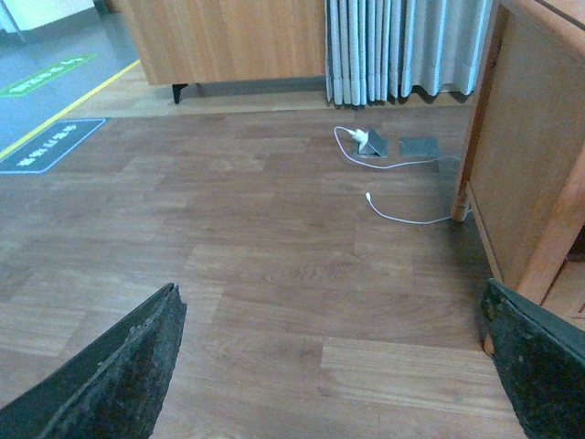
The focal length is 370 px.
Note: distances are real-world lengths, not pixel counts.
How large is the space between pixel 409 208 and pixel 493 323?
0.936m

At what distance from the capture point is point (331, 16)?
1.265m

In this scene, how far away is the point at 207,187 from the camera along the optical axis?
3.888 feet

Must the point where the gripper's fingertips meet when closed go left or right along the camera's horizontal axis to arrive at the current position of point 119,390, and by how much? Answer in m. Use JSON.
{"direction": "left", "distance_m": 0.044}

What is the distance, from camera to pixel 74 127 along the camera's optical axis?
1741mm

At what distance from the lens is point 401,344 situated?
0.683 metres

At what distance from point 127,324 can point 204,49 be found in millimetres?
1716

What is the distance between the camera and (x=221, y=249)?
958mm

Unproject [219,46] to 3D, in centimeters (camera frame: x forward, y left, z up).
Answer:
(154.8, 30.9, 76.3)

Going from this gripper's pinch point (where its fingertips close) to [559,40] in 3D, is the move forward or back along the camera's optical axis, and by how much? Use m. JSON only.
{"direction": "forward", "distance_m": 0.258}

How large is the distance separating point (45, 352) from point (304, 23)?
4.516ft

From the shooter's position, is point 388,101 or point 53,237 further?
point 388,101

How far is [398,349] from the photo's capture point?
676 mm

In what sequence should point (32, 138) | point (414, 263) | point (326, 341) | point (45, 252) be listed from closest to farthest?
1. point (326, 341)
2. point (414, 263)
3. point (45, 252)
4. point (32, 138)

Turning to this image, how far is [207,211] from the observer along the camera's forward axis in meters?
1.086

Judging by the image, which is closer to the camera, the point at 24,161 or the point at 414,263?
the point at 414,263

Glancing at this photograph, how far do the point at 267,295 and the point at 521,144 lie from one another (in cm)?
55.8

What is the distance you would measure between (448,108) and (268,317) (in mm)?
1117

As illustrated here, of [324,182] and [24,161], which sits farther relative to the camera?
[24,161]

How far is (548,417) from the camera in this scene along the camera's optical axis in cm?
7.6

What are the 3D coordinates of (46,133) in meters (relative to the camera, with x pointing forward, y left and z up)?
(1.728, 1.177, 0.435)

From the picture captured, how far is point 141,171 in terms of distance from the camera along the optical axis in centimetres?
132.1

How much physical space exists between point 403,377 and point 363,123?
3.297ft

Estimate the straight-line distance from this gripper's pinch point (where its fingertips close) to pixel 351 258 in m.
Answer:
0.786

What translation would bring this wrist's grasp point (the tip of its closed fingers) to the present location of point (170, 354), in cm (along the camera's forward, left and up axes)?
(-1.1, 4.1, -1.4)

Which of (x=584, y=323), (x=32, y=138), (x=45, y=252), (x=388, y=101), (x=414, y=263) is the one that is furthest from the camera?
(x=32, y=138)

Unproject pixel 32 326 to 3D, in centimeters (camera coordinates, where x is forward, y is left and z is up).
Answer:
(84.6, 60.8, -23.6)
